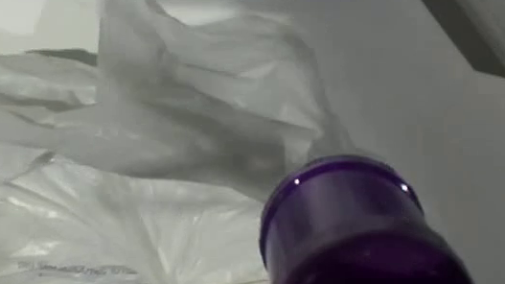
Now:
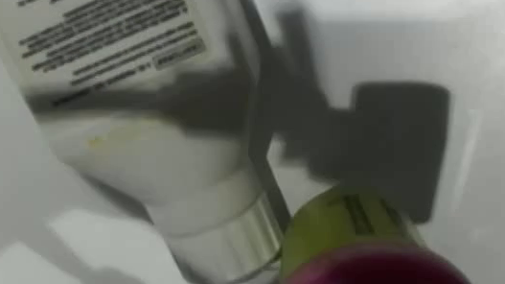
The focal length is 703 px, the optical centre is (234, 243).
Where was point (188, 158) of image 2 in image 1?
out of view
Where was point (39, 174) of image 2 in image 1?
[466, 115]
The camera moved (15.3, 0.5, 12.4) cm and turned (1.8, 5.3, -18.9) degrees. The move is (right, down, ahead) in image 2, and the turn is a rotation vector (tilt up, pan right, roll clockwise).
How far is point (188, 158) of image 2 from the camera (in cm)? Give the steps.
Same point in image 1: out of view, so can't triangulate
Depth by eye ~ 17.5 cm
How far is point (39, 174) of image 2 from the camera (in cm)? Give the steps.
Same point in image 1: (466, 115)
Lens distortion: small
With the camera's turn undone = (466, 115) rotated by (-1.8, -5.3, 18.9) degrees = (420, 209)
Shift in x = 420 - 39 = 381 px
Pixels from centre = 420 - 234 = 186 px
Depth = (focal length * move right - pixels from centre * move ahead) / shift = (703 * 15.3 - 186 * 12.4) / 381 = (10755.9 - 2306.4) / 381 = 8449.5 / 381 = 22.2 cm
